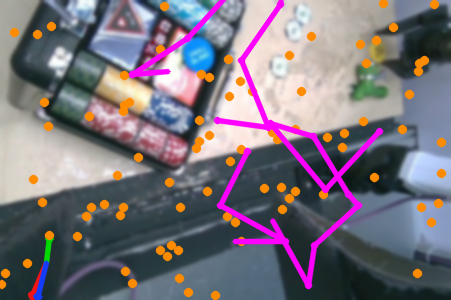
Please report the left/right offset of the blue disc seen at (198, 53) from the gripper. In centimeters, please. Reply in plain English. Centering the tool tip on the blue disc seen at (198, 53) calls for a sideways translation of 1.7 cm right.
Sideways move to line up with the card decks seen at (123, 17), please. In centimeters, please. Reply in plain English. Lining my fingers up with the card decks seen at (123, 17) takes a sideways move of 7.9 cm left.
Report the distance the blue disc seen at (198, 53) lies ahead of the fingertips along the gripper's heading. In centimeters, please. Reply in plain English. In the pointing direction, the distance still to close between the jaws and the blue disc seen at (198, 53) is 34.6 cm.
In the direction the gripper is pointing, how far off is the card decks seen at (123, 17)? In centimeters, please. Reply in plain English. Along the gripper's pointing direction, the card decks seen at (123, 17) lies ahead of the fingertips by 32.9 cm.
